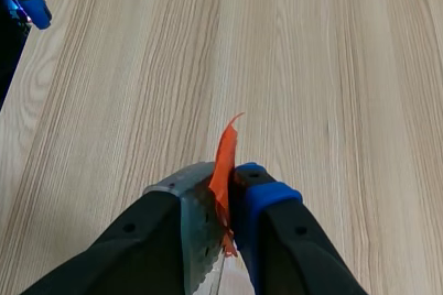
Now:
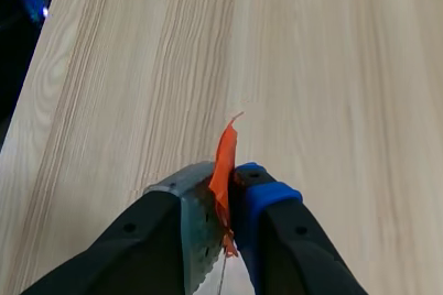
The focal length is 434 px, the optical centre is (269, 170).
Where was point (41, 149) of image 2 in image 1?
[26, 152]
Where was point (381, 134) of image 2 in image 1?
[356, 148]
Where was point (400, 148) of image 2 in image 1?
[373, 161]
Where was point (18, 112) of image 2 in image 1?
[3, 115]
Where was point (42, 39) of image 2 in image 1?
[30, 41]
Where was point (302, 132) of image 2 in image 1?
[281, 144]
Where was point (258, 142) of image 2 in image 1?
[239, 152]
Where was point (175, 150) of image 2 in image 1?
[159, 157]
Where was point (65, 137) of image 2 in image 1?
[50, 140]
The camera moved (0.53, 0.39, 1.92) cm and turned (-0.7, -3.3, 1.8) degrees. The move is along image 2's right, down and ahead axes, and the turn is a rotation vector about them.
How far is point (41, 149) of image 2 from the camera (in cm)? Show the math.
In image 1: (26, 152)
Lens distortion: small
With the camera's turn undone = (26, 152) rotated by (0.7, 3.3, -1.8) degrees = (57, 154)
Parallax in x = 57 − 41 = 16 px
Pixels from centre = 57 − 269 = -212 px
Depth = (focal length × move right − pixels from centre × move ahead) / parallax = (434 × 0.53 − (-212) × 1.92) / 16 = (230.02 − (-407.04)) / 16 = 637.06 / 16 = 39.8 cm
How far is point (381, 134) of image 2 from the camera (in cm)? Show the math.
In image 1: (356, 148)
Lens distortion: small
With the camera's turn undone = (356, 148) rotated by (0.7, 3.3, -1.8) degrees = (382, 139)
Parallax in y = 139 − 134 = 5 px, too small to triangulate
Depth by eye ≈ 48.5 cm
